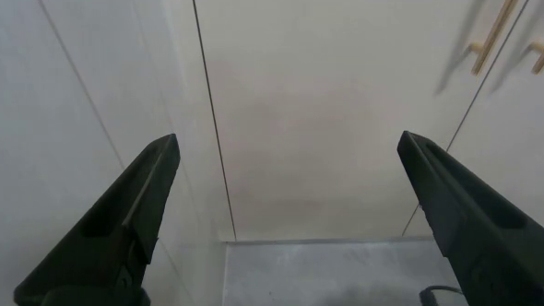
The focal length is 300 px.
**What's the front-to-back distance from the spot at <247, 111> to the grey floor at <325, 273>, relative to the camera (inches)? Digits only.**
10.5

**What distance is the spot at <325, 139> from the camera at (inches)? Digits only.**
19.7

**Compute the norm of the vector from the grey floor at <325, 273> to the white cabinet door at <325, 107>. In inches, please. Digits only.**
17.8

